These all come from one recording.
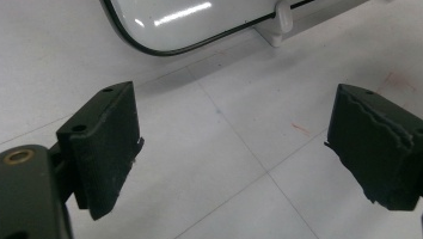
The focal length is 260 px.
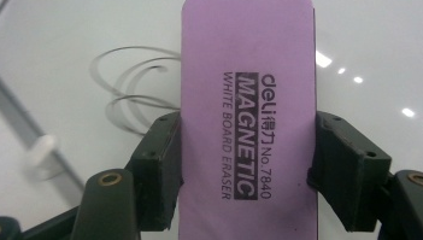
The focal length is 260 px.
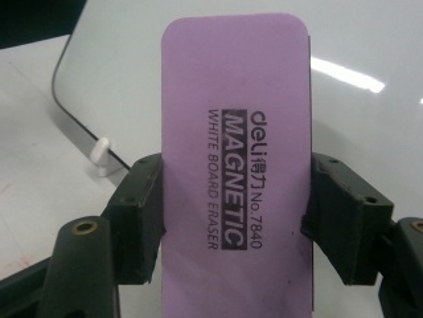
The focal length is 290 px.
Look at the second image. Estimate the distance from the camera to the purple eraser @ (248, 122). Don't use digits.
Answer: Nine centimetres
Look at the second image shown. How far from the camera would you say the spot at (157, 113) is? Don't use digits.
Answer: Fifteen centimetres
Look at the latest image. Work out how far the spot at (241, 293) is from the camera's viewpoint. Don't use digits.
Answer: Nine centimetres
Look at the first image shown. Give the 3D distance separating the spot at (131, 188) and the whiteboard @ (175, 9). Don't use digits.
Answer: Ten centimetres
